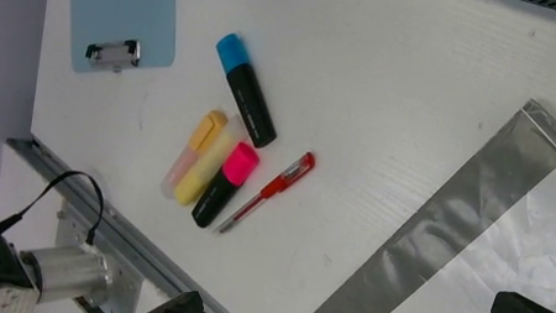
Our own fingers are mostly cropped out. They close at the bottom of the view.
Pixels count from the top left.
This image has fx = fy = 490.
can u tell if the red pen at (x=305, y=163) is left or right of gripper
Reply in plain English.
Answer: The lateral correction needed for the red pen at (x=305, y=163) is to the left.
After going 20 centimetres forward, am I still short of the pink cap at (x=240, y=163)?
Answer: yes
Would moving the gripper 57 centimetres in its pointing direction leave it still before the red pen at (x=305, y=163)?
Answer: no
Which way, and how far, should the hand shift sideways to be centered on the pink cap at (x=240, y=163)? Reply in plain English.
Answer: To line the gripper up with the pink cap at (x=240, y=163), it needs to move 9.8 centimetres to the left.
